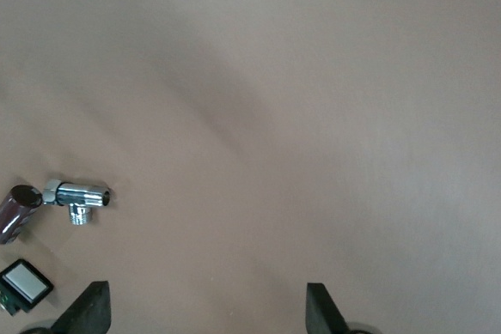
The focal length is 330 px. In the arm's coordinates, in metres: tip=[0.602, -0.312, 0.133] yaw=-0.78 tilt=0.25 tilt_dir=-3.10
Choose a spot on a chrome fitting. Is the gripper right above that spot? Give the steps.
Chrome fitting: pixel (82, 197)
Going straight down, the gripper lands at: (243, 203)
Error right in the image ≈ -0.148 m
Error up in the image ≈ 0.005 m
Image right, in the arm's axes = (cos(yaw), sin(yaw)) = (cos(-0.78), sin(-0.78)) = (0.711, -0.703)
Image up, in the arm's axes = (-sin(yaw), cos(yaw)) = (0.703, 0.711)
Move = error right · image right + error up · image up = -0.148 · (0.711, -0.703) + 0.005 · (0.703, 0.711) = (-0.102, 0.108) m
Target = tip + move = (0.602, -0.312) + (-0.102, 0.108) = (0.500, -0.204) m
Length of the move = √((-0.102)² + 0.108²) = 0.149 m
Lined up (within 0.02 m)? 0.149 ≥ 0.02, so no
